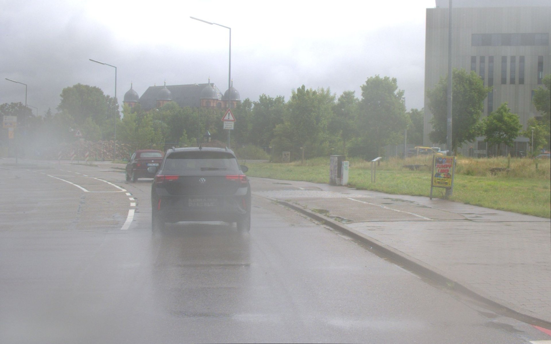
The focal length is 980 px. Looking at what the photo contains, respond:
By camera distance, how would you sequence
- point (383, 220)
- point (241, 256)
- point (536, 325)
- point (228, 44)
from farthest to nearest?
point (228, 44)
point (383, 220)
point (241, 256)
point (536, 325)

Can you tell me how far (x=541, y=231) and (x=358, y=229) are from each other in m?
3.14

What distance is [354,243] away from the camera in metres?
16.0

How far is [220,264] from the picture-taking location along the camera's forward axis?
16.5 metres

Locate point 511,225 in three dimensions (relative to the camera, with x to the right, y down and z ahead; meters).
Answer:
(4.40, 1.04, 18.16)

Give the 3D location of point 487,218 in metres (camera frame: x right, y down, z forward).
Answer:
(4.44, 1.04, 20.36)

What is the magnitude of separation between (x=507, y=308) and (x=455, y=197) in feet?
60.1

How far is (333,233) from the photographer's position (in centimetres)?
1760

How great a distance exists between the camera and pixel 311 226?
1925 cm

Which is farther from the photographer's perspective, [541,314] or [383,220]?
[383,220]

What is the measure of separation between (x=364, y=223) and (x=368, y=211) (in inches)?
140

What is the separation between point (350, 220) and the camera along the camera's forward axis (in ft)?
64.0

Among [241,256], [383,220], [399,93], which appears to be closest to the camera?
[241,256]

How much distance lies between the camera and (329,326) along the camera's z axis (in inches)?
334

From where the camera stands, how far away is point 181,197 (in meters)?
16.5

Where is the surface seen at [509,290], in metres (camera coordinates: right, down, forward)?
(2.52, 1.29, 10.49)

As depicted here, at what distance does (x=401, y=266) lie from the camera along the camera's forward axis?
13.0 meters

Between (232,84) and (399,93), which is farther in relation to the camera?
(399,93)

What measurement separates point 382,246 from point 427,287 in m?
4.42

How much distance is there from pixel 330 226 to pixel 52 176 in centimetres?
4874

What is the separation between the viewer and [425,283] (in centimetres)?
1118

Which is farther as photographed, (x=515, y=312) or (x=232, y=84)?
(x=232, y=84)

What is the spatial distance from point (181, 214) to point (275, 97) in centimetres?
3984
